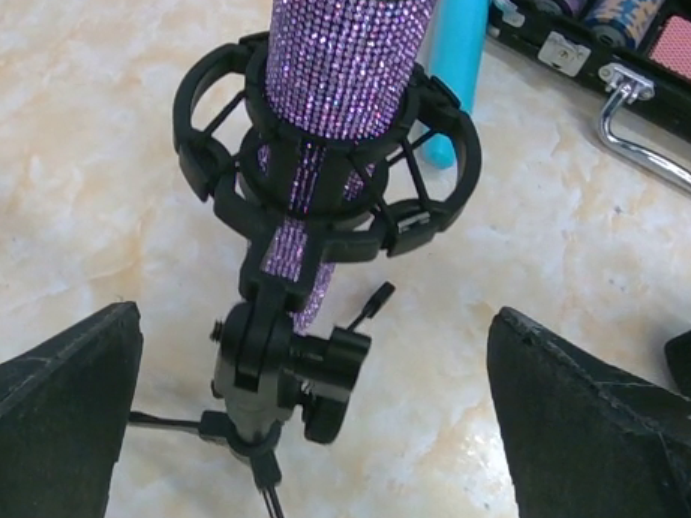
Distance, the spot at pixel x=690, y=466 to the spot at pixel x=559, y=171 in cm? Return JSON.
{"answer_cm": 37.1}
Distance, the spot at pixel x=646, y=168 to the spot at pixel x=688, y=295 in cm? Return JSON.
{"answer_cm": 8.9}
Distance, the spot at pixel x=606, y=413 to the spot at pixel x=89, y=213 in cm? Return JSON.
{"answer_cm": 33.7}
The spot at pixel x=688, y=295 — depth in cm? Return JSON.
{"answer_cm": 39.4}
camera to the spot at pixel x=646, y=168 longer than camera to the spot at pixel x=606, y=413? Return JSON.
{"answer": true}
